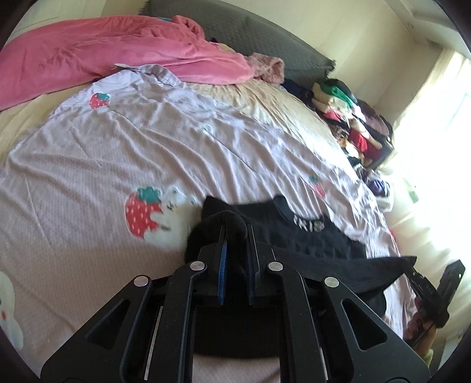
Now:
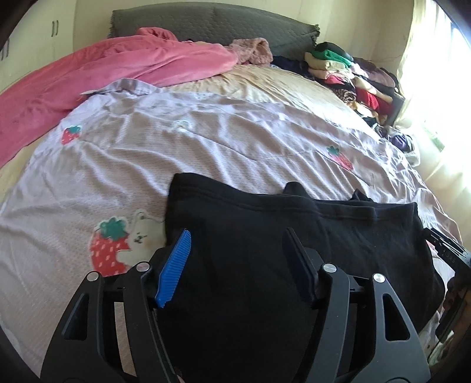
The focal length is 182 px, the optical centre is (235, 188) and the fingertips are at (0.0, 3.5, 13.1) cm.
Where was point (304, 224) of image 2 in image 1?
[280, 231]
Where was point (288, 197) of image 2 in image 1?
[274, 205]
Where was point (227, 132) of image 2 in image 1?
[238, 144]
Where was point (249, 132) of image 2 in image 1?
[254, 148]
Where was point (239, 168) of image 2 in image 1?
[243, 175]
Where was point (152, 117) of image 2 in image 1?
[182, 112]
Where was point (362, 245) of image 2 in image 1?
[322, 259]
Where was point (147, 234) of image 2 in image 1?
[178, 205]
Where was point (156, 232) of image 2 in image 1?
[185, 204]
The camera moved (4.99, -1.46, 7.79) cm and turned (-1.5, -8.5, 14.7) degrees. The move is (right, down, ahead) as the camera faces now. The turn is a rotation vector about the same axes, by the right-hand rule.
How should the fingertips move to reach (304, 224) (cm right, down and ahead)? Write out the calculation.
In image 1: (280, 231)
Lens distortion: small
Corrected for the turn = (280, 231) rotated by (1.5, 8.5, -14.7) degrees = (319, 211)
Disparity in x = 319 - 304 = 15 px
Pixels from centre = 319 - 235 = 84 px
Depth = (focal length * move right - pixels from centre * move ahead) / disparity = (182 * 4.99 - 84 * 7.79) / 15 = (908.18 - 654.36) / 15 = 253.82 / 15 = 16.9 cm
Right of the camera: about 6.9 cm
Down from the camera: about 3.6 cm
Offset = (right, down, depth) - fingertips = (6.9, 3.6, 16.9) - (0.0, 3.5, 13.1) = (6.9, 0.1, 3.8) cm
Between the fingers? no
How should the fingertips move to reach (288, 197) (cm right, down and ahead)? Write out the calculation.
In image 1: (274, 205)
Lens distortion: small
Corrected for the turn = (274, 205) rotated by (1.5, 8.5, -14.7) degrees = (306, 186)
Disparity in x = 306 - 288 = 18 px
Pixels from centre = 306 - 235 = 71 px
Depth = (focal length * move right - pixels from centre * move ahead) / disparity = (182 * 4.99 - 71 * 7.79) / 18 = (908.18 - 553.09) / 18 = 355.09 / 18 = 19.7 cm
Right of the camera: about 6.0 cm
Down from the camera: about 1.0 cm
Offset = (right, down, depth) - fingertips = (6.0, 1.0, 19.7) - (0.0, 3.5, 13.1) = (6.0, -2.5, 6.6) cm
Between the fingers? no
